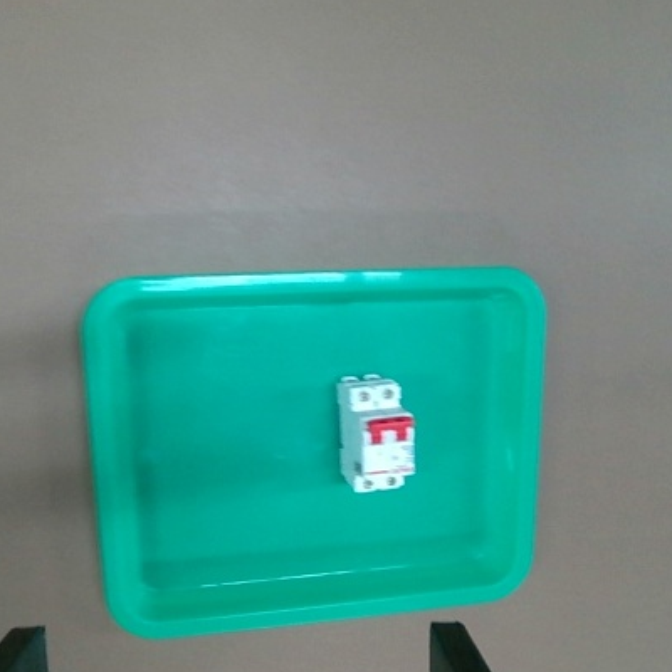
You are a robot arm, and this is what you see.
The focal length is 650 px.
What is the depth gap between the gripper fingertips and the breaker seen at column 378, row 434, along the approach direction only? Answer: Approx. 0.269 metres.
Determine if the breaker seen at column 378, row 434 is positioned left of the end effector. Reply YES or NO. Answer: NO.
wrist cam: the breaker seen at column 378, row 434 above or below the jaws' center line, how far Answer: Up 0.005 metres.
